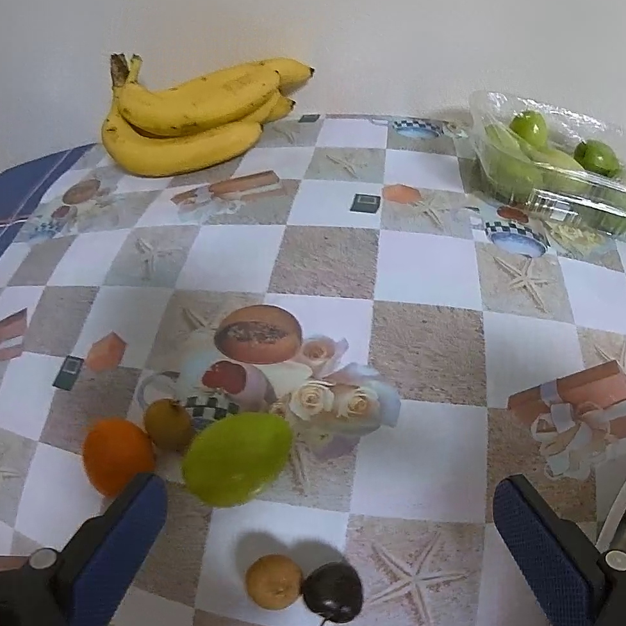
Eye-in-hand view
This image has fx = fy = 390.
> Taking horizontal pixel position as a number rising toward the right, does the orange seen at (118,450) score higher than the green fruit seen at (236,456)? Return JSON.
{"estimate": "no"}
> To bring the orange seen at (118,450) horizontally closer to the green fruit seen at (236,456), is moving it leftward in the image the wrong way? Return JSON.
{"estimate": "yes"}
